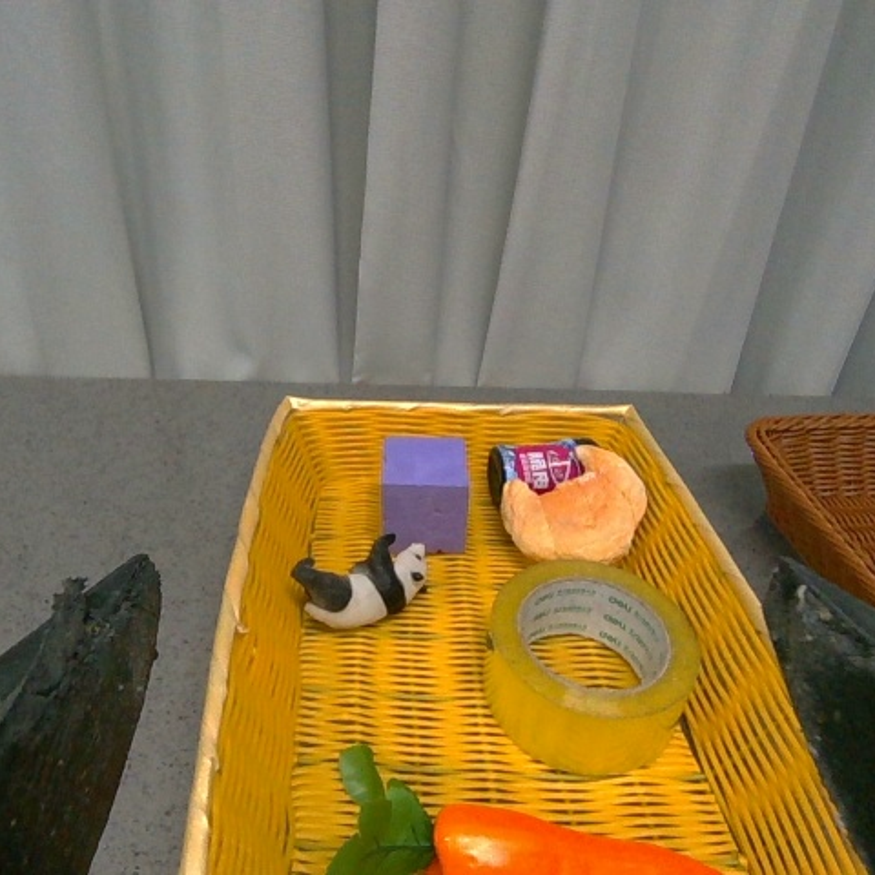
Distance from the fingertips to the yellow basket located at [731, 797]: 33.4 centimeters.
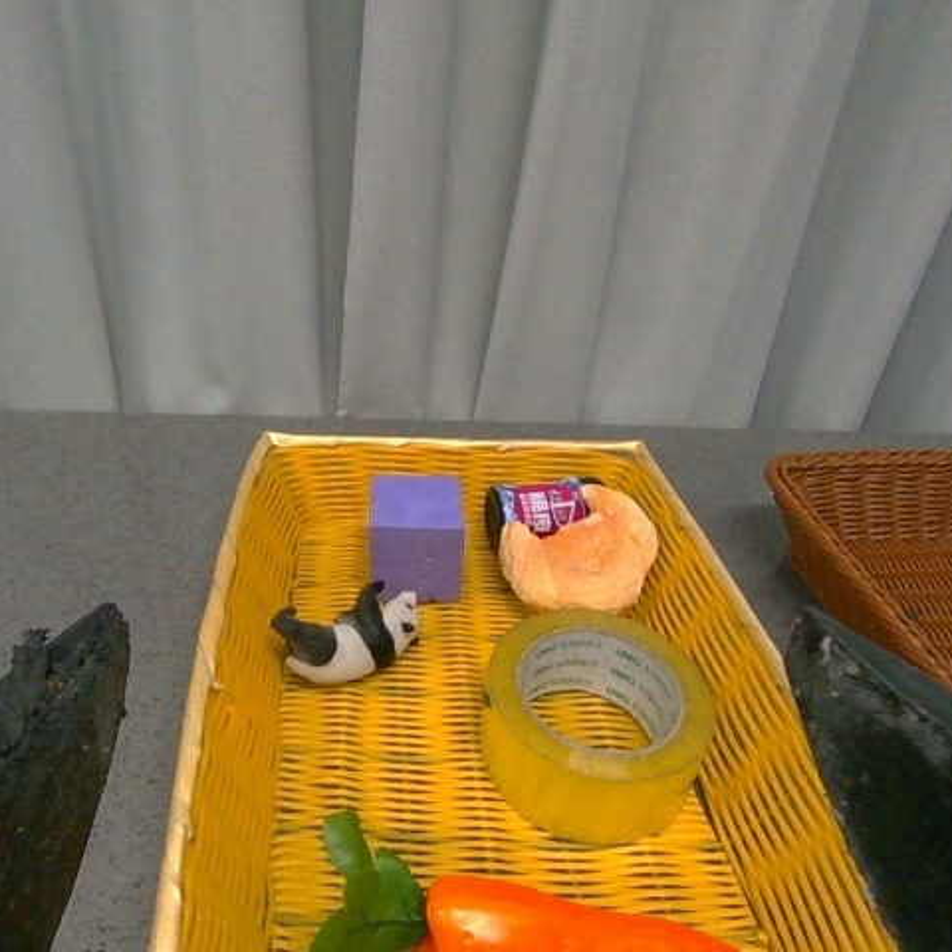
Distance from the fingertips to the yellow basket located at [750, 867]: 33.4 centimeters.
